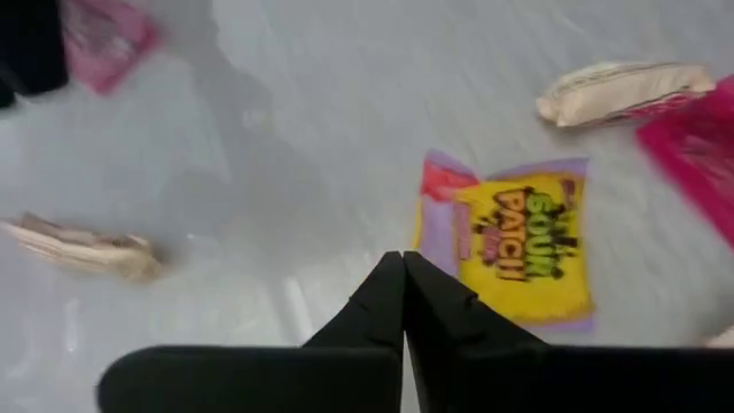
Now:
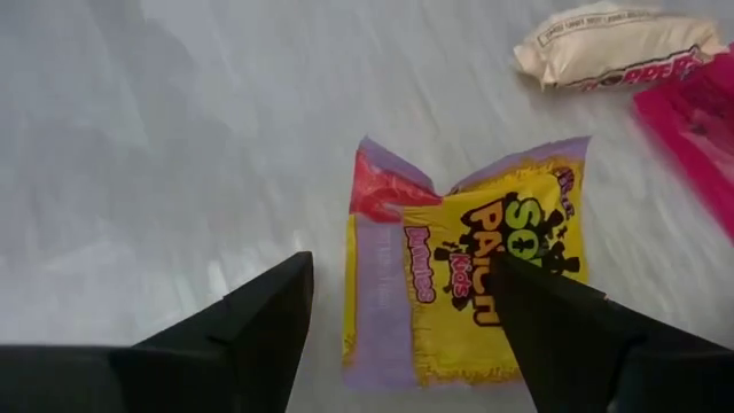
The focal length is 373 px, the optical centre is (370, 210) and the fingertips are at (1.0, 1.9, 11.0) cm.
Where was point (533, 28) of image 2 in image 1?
[552, 79]
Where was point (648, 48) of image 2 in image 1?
[642, 94]
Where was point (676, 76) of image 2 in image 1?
[672, 110]
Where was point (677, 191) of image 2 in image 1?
[675, 201]
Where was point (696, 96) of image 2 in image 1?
[691, 125]
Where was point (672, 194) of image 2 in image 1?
[671, 204]
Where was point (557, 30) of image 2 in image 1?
[565, 88]
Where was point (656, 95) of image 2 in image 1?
[655, 126]
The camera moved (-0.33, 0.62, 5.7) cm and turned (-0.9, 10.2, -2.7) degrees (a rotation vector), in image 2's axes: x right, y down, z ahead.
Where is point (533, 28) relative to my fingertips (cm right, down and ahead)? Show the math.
Same point in image 1: (552, 79)
Lens distortion: small
Corrected for the turn = (552, 79) rotated by (0.9, -10.2, 2.7) degrees = (482, 88)
Disparity in y = 88 - 28 = 60 px
Pixels from centre = 88 - 210 = -122 px
Depth = (focal length * move down - pixels from centre * move ahead) / disparity = (373 * 0.62 - (-122) * 5.7) / 60 = (231.26 - (-695.4)) / 60 = 926.66 / 60 = 15.4 cm
Right of the camera = (x - centre x) * depth / focal length = (533 - 370) * 15.4 / 373 = 6.7 cm
Down from the camera = (y - centre y) * depth / focal length = (28 - 210) * 15.4 / 373 = -7.5 cm
From the fingertips = (right, down, depth) - fingertips = (6.7, -7.5, 15.4) - (1.0, 1.9, 11.0) = (5.7, -9.4, 4.4) cm
Is that point where the fingertips would close? no
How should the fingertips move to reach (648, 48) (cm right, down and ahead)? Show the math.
Same point in image 1: (642, 94)
Lens distortion: small
Corrected for the turn = (642, 94) rotated by (0.9, -10.2, 2.7) degrees = (557, 110)
Disparity in x = 557 - 648 = -91 px
Pixels from centre = 557 - 370 = 187 px
Depth = (focal length * move right - pixels from centre * move ahead) / disparity = (373 * (-0.33) - 187 * 5.7) / (-91) = (-123.09 - 1065.9) / (-91) = -1188.99 / (-91) = 13.1 cm
Right of the camera ≈ 9.9 cm
Down from the camera ≈ -5.8 cm
From the fingertips = (right, down, depth) - fingertips = (9.9, -5.8, 13.1) - (1.0, 1.9, 11.0) = (8.9, -7.7, 2.1) cm
Is that point where the fingertips would close? no
